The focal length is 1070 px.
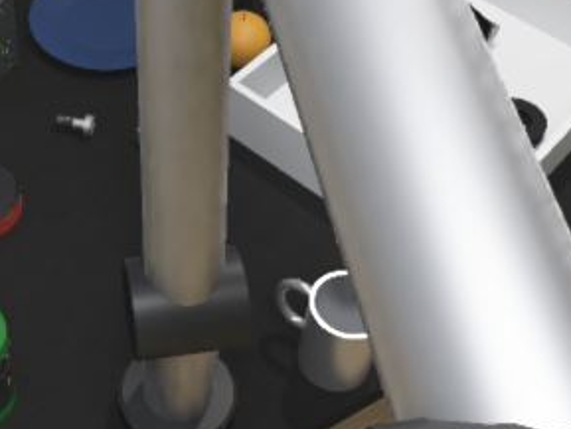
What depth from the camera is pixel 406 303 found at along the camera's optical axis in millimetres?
294

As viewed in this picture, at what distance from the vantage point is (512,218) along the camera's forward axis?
296mm

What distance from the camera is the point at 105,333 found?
3.371ft

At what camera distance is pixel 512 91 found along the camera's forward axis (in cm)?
128.6

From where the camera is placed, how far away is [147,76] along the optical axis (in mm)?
688

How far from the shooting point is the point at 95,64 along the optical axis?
48.36 inches

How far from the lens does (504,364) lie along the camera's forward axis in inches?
10.88

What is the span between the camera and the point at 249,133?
1174mm

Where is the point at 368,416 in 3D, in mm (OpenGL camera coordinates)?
(130, -326, -1799)

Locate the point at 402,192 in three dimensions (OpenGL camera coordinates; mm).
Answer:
(31, 6, -302)

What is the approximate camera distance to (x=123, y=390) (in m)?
0.954
